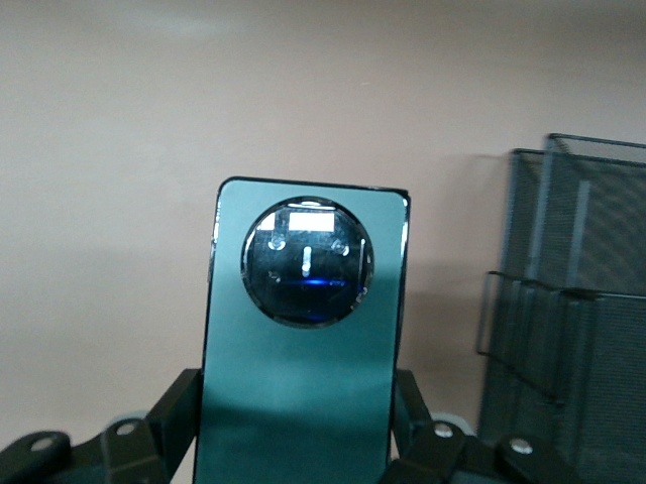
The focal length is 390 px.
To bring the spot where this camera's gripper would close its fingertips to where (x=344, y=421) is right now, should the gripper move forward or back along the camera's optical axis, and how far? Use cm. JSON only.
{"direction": "back", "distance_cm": 2.6}

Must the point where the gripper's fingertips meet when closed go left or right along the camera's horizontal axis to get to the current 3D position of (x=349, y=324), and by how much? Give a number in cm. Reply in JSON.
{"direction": "right", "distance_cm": 1.9}

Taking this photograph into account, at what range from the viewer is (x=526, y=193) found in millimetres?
422

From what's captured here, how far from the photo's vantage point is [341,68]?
16.30 inches

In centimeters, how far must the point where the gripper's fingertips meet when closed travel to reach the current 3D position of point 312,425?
2.7

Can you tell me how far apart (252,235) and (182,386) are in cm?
5.9

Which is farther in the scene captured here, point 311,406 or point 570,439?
point 570,439

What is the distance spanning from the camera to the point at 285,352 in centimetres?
13.9

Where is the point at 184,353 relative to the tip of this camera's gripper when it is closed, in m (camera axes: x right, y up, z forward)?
(-0.138, -0.056, 0.247)

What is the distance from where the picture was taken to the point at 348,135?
1.364 ft

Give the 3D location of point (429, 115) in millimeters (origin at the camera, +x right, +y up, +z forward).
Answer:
(112, 138, 418)

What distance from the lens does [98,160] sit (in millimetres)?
408

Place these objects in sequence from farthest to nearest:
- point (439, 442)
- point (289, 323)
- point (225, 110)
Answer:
point (225, 110) → point (289, 323) → point (439, 442)

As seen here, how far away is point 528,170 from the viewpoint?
421mm

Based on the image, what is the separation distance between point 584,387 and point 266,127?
1.469 feet

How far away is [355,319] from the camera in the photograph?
5.47 inches

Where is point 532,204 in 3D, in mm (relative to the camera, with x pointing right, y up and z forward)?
(225, 43, 423)

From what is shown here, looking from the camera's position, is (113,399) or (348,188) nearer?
(348,188)

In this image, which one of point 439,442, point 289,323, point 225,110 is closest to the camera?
point 439,442

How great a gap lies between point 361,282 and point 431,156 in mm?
316

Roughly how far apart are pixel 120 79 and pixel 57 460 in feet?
1.346

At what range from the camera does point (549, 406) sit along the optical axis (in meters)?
0.308

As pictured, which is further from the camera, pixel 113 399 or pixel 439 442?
pixel 113 399

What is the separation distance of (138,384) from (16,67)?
356 millimetres

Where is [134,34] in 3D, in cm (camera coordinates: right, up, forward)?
(-20.1, 22.0, 40.7)

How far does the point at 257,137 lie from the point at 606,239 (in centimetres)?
39.5

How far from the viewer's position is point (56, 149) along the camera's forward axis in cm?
40.6
